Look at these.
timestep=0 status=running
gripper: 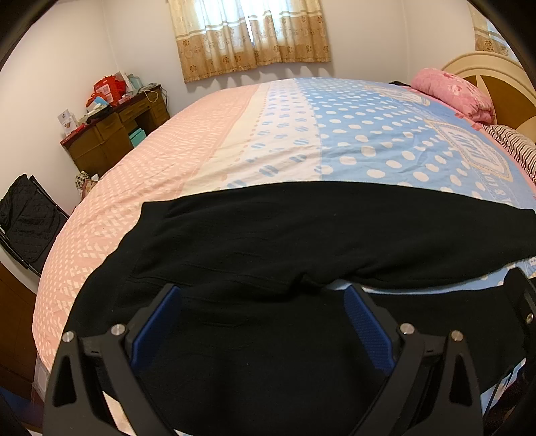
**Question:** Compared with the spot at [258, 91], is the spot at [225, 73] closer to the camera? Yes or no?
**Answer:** No.

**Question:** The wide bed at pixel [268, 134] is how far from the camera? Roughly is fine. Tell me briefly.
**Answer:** About 42 cm from the camera.

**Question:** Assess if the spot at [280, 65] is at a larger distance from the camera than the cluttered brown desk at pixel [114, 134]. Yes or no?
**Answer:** Yes.

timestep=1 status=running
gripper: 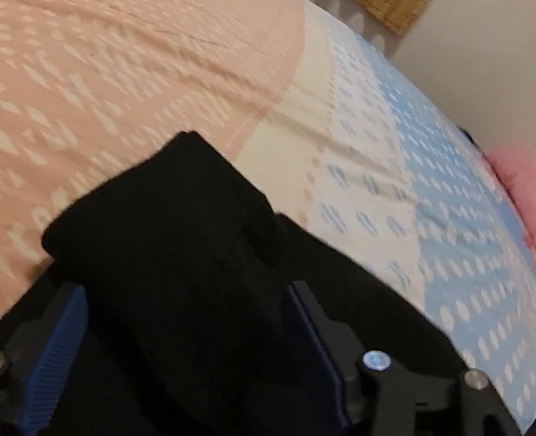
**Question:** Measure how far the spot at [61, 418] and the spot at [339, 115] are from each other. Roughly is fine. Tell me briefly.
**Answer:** Close to 46 cm.

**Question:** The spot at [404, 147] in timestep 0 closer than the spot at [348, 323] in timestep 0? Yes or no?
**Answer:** No.

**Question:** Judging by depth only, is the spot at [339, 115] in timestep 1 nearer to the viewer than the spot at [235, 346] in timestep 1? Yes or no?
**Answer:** No.

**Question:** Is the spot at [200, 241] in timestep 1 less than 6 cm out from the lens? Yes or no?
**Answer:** No.

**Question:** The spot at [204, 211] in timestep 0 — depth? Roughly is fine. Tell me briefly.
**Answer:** Its depth is about 25 cm.

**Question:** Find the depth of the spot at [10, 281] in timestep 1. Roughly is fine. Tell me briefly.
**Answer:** About 10 cm.

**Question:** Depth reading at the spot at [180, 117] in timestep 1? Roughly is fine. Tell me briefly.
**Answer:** 24 cm, roughly.

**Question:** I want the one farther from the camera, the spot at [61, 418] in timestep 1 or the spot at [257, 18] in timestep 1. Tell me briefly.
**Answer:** The farther one is the spot at [257, 18] in timestep 1.

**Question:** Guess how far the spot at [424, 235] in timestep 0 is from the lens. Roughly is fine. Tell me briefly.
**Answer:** Approximately 18 cm.

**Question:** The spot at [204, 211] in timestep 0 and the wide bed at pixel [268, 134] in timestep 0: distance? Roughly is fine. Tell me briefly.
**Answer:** 27 cm

